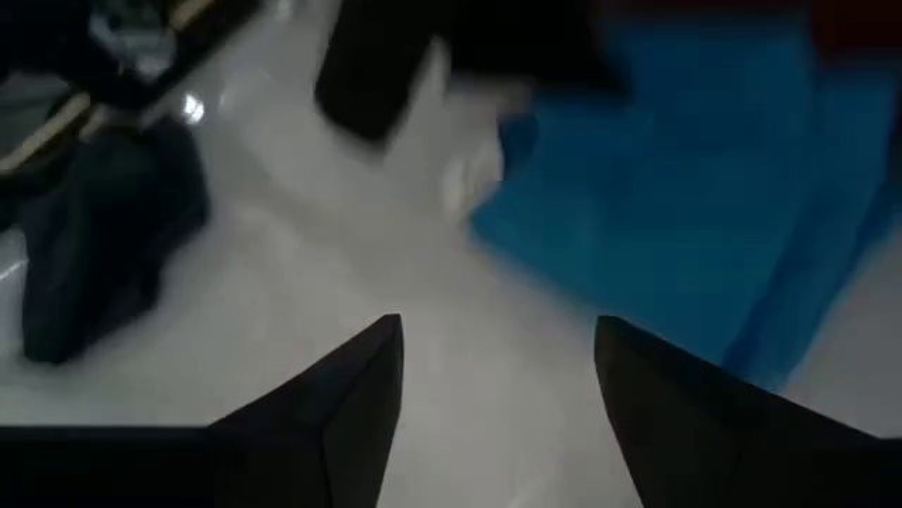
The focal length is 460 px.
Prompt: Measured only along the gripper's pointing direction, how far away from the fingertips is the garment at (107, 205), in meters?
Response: 0.239 m ahead.

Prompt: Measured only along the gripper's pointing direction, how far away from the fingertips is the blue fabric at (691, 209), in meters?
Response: 0.119 m ahead.

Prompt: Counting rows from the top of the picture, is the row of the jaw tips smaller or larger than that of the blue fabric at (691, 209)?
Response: The row number is larger for the jaw tips.

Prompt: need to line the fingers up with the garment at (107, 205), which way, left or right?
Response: From what I can see, left.

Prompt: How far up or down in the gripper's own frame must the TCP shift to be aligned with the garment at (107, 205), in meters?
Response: You'd move 0.029 m down.

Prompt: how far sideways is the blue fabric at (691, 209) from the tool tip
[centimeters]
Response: Probably 10.4 cm right.

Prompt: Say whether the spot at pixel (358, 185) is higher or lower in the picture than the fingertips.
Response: The spot at pixel (358, 185) is higher in the picture.

